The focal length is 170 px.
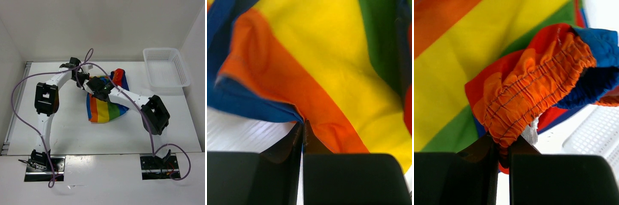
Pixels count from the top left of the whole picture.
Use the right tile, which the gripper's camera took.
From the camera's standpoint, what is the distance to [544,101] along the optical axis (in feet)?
0.35

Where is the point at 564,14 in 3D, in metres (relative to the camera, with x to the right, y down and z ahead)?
(0.072, -0.130, 0.247)

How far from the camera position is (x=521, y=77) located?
106 mm

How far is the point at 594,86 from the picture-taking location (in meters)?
0.15

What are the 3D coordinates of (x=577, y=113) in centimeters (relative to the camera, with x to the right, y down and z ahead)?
(15.5, 2.7, 43.0)

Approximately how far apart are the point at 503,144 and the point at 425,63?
139 millimetres

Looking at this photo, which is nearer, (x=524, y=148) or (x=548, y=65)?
(x=524, y=148)

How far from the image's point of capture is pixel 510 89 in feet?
0.34

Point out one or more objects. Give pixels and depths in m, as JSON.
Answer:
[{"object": "orange elastic waistband", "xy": [533, 94], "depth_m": 0.105}]

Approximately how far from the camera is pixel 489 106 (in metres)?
0.10

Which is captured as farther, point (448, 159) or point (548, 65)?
point (548, 65)

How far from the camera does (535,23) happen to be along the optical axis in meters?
0.23

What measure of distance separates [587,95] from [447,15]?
0.16 m

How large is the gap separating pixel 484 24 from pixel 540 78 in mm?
124

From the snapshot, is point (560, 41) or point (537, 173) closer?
point (537, 173)

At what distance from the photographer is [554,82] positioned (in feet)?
0.36

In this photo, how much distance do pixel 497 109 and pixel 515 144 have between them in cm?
2.3

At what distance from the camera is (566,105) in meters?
0.16
